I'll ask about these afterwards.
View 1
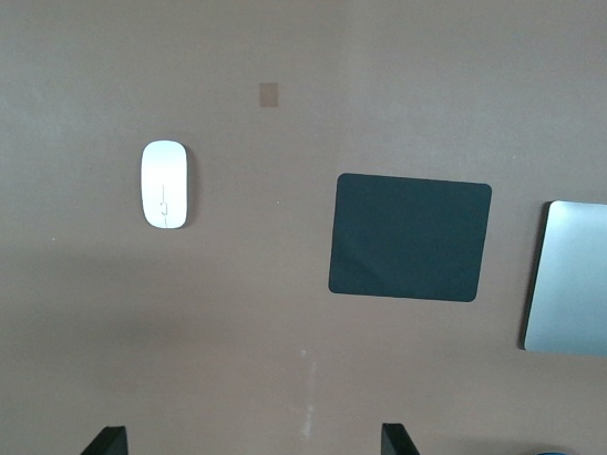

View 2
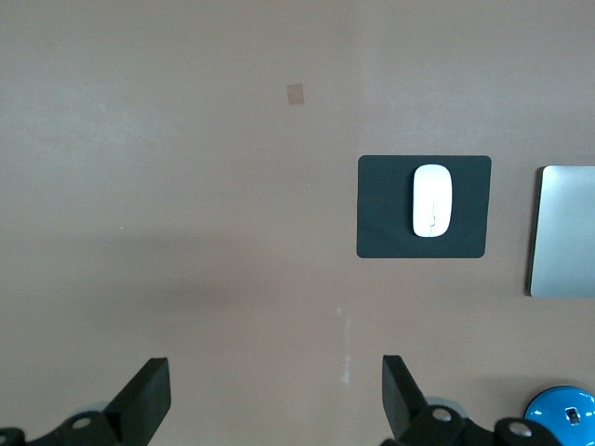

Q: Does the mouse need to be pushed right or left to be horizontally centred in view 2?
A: left
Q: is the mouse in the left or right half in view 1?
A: left
